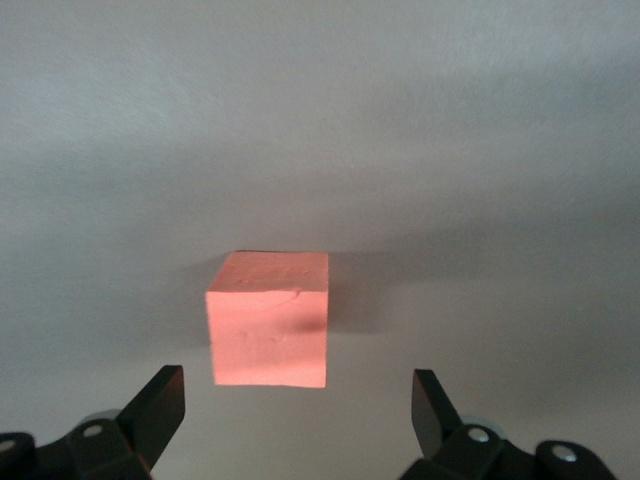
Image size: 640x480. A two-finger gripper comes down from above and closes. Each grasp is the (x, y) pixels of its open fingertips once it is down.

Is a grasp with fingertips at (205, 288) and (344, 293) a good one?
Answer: Yes

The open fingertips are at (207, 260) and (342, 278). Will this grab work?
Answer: Yes

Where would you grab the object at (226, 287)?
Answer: [[202, 315], [351, 307]]

